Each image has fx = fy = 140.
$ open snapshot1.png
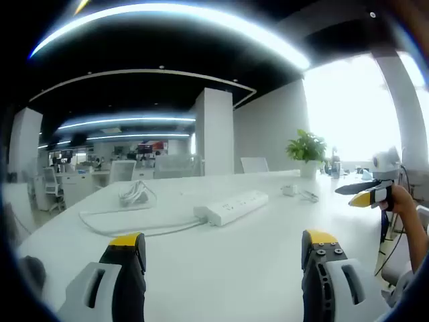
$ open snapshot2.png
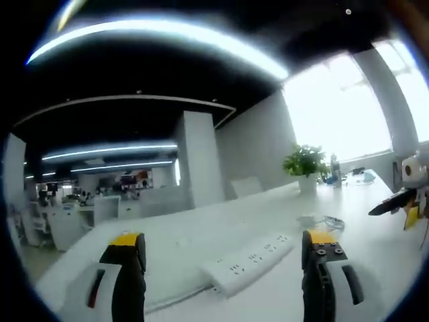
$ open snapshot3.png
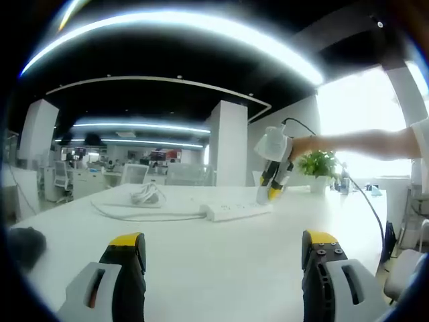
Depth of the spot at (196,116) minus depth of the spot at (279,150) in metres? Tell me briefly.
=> Around 3.601 m, I think.
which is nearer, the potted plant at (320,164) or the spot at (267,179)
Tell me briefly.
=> The spot at (267,179).
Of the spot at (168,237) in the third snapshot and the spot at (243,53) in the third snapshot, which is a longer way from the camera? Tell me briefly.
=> The spot at (243,53) in the third snapshot, by depth.
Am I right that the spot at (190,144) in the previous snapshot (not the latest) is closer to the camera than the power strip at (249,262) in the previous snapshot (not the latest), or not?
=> no
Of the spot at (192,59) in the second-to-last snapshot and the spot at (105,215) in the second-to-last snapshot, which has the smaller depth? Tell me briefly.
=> The closer one is the spot at (105,215) in the second-to-last snapshot.
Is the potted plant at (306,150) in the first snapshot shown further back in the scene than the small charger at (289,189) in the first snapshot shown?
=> yes
